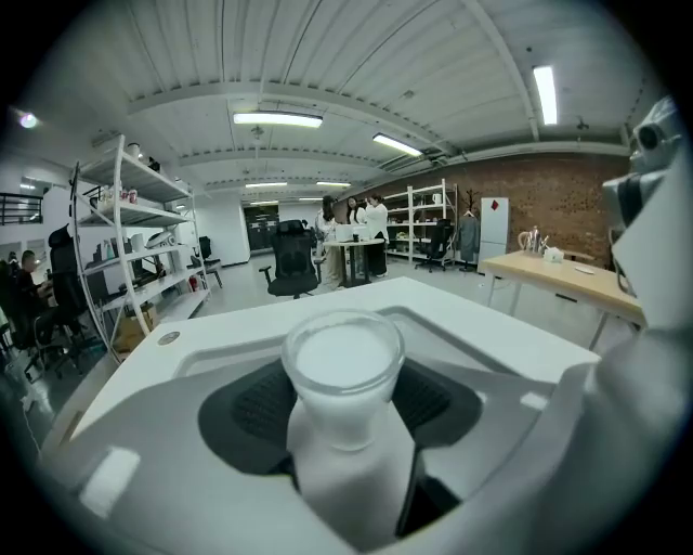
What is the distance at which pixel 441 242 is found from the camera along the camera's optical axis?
2490 millimetres

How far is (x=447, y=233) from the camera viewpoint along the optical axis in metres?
2.44

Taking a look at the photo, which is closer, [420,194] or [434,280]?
[434,280]

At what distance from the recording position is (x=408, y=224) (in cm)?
339.6

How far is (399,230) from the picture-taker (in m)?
3.89

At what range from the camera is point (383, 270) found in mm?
2727

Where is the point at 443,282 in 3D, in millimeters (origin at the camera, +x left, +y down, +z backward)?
(-1437, 99, -2201)

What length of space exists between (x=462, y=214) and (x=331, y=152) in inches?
114.47

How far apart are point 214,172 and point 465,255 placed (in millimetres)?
5345

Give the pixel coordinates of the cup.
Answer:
(344,363)

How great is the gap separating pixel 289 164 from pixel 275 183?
595 millimetres

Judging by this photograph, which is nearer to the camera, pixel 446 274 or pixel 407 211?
pixel 446 274

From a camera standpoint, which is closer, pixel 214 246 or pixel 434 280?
pixel 434 280

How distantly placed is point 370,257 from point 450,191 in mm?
2235

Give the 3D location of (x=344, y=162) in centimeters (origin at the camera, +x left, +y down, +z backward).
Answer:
(2.2, -243.5, -308.8)

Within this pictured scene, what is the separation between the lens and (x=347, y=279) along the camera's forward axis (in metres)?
2.51

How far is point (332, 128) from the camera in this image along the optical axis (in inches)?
80.02

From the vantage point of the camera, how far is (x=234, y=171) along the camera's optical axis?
113.88 inches
